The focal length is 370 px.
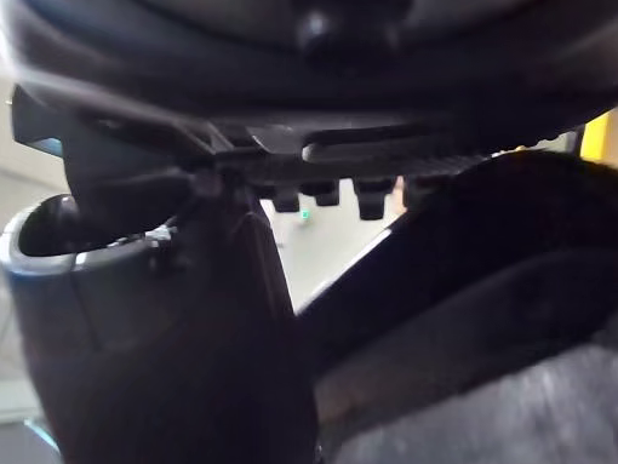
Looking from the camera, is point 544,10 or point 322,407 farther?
point 322,407

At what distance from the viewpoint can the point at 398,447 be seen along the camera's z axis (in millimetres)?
112

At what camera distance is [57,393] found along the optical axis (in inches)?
2.41

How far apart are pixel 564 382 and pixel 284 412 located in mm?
57

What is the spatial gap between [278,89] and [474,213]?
58 millimetres

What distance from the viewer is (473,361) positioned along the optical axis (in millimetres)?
99

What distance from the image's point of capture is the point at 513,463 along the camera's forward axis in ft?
0.327

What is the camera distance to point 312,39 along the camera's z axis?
4.9cm

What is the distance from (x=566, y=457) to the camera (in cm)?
7.9

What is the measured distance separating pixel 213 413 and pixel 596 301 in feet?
0.243

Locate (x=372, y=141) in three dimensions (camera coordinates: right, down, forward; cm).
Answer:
(1.1, -1.6, 6.5)

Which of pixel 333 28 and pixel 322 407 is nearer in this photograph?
pixel 333 28

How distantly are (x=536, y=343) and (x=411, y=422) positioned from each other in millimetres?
47

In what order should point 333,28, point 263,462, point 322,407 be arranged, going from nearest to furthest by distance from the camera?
point 333,28 → point 263,462 → point 322,407

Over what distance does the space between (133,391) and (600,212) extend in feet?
0.321

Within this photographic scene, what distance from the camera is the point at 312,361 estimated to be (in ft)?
0.330

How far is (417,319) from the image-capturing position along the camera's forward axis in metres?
0.096

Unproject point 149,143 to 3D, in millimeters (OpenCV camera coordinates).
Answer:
(-27, -15, 63)

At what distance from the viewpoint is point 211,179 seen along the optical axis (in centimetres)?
6.5

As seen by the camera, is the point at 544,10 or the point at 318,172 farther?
the point at 318,172

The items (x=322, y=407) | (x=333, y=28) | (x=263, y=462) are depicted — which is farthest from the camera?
(x=322, y=407)

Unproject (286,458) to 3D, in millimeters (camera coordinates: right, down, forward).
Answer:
(-5, 46, 73)

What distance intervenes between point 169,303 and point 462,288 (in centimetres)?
7.0
